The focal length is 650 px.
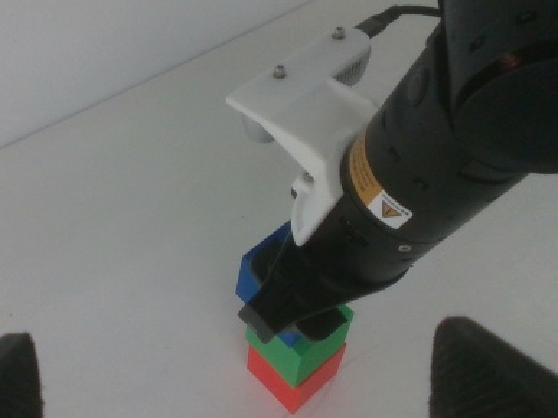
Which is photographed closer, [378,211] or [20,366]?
[20,366]

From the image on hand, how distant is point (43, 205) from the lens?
0.617 m

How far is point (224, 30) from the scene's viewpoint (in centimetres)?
71.9

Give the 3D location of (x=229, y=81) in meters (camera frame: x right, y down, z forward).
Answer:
(-0.055, -0.144, 0.734)

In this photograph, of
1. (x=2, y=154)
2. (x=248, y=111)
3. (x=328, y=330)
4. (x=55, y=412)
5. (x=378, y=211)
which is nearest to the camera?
(x=378, y=211)

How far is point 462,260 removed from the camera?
1.924 ft

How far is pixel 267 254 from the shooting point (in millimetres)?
381

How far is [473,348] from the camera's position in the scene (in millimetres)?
105

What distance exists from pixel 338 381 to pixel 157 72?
0.385 meters

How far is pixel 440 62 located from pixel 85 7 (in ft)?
1.505

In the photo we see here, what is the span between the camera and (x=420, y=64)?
0.757ft

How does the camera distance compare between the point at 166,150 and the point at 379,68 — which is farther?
the point at 379,68

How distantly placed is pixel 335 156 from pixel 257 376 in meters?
0.273

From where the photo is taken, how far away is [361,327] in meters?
0.540

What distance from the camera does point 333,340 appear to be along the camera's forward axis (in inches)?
16.45

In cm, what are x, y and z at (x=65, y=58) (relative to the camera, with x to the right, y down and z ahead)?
(-20.3, -14.4, 61.0)

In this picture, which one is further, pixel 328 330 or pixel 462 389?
pixel 328 330

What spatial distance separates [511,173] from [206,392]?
0.343 meters

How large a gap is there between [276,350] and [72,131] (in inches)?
15.04

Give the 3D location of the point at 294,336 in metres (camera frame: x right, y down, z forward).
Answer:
(0.010, 0.078, 0.401)

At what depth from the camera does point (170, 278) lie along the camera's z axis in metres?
0.568

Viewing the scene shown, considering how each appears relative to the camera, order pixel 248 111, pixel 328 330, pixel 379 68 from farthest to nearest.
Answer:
pixel 379 68
pixel 328 330
pixel 248 111
